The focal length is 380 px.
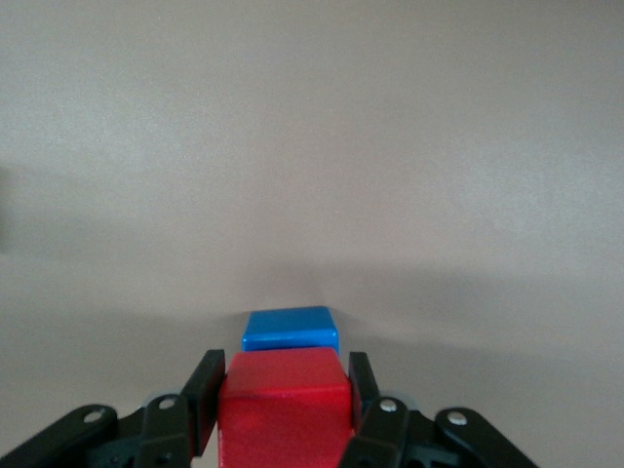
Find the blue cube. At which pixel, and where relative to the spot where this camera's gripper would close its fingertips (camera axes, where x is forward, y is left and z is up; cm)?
(291, 329), offset (3.0, 0.1, 1.2)

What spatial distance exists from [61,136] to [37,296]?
97mm

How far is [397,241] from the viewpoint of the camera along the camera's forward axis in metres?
0.24

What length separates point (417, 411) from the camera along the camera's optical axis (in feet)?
0.41

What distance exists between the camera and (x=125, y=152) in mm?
222

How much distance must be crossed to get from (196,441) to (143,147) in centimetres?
16.9

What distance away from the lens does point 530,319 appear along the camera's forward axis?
0.25 m

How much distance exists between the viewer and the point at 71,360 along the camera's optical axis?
0.746 ft

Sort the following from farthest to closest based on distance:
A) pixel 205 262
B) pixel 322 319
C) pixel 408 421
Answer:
pixel 205 262 > pixel 322 319 > pixel 408 421

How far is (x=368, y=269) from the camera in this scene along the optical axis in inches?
9.32

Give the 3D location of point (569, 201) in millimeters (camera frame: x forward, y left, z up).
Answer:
(243, -166, 22)

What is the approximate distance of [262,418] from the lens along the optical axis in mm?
131

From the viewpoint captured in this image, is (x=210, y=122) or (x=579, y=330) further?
(x=579, y=330)

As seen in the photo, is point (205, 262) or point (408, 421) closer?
point (408, 421)

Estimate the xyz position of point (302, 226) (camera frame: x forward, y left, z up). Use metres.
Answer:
(0.232, 0.007, 0.005)

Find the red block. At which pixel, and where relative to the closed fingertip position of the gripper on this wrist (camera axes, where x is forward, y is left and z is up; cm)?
(285, 408), offset (-3.2, -0.1, -0.1)

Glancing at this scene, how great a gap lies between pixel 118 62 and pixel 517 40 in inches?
9.59

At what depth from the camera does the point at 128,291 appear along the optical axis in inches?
8.95

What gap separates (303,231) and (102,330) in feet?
0.45
